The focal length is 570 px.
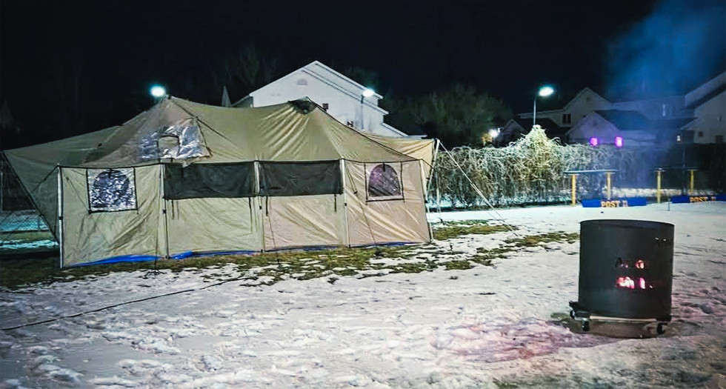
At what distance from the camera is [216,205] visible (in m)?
10.9

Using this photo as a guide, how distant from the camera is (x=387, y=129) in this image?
35.4 meters

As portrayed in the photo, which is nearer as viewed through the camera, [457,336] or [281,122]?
[457,336]

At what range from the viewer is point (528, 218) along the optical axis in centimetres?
1703

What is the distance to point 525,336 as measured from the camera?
18.5 ft

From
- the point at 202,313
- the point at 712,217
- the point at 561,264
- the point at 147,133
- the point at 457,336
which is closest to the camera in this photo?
the point at 457,336

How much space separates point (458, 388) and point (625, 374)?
1.40m

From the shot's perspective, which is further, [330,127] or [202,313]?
[330,127]

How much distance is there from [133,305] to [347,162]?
5.36 metres

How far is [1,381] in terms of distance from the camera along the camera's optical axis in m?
4.65

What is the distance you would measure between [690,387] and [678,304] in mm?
2720

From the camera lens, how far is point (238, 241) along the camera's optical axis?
36.1ft

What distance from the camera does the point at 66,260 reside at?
32.7 feet

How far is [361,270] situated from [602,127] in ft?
139

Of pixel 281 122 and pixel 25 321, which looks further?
pixel 281 122

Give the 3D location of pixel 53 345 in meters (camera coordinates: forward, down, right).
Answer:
(5.58, 1.48, -3.02)

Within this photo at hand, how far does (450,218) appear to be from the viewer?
677 inches

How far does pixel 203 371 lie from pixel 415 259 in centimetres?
589

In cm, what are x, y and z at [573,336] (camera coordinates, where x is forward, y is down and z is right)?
(560, 139, 207)

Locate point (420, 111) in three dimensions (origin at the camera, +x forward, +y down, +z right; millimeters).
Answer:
(47781, -6942, 4803)

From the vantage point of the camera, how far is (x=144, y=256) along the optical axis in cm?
1055

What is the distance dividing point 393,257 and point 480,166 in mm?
10985

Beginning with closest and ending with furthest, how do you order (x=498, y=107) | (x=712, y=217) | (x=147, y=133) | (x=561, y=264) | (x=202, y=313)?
(x=202, y=313)
(x=561, y=264)
(x=147, y=133)
(x=712, y=217)
(x=498, y=107)
